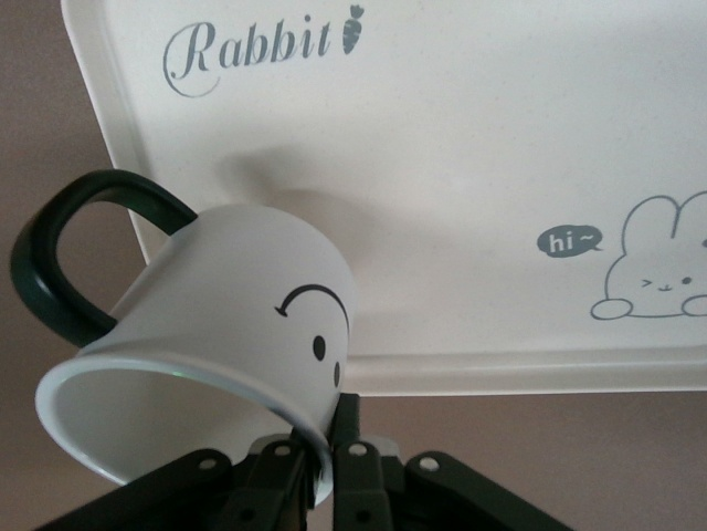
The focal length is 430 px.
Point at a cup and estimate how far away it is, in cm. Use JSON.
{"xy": [219, 353], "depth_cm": 11.5}
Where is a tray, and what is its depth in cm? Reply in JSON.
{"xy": [497, 157], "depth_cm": 18.3}
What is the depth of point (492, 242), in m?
0.199
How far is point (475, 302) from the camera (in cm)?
21.4
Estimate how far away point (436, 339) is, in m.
0.225
